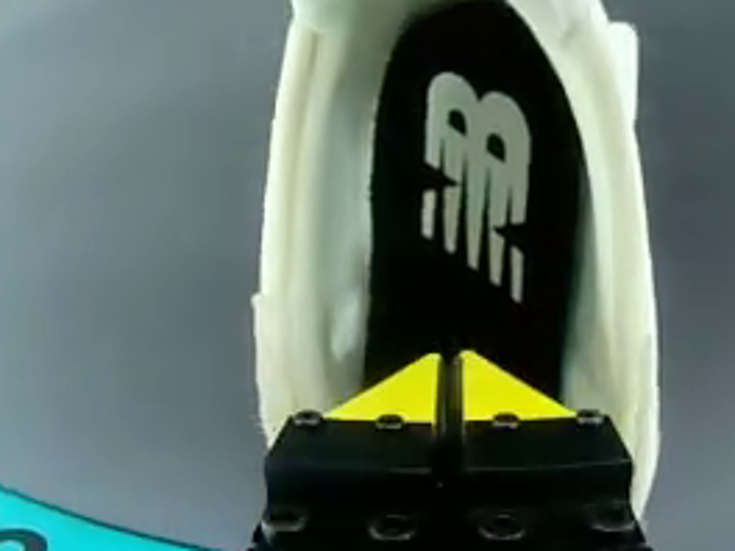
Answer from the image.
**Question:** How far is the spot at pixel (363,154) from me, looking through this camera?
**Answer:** Roughly 14.2 centimetres.

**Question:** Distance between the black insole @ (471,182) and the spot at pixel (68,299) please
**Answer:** approx 20.4 centimetres

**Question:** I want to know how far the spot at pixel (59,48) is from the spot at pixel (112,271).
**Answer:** Roughly 10.6 centimetres.

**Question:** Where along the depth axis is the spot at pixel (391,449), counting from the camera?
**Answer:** Looks like 9.0 centimetres.

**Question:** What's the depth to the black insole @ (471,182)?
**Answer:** I'd estimate 14.8 centimetres.

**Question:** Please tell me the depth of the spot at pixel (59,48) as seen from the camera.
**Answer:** Approximately 23.5 centimetres.

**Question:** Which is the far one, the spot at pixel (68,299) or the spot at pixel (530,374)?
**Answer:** The spot at pixel (68,299) is more distant.

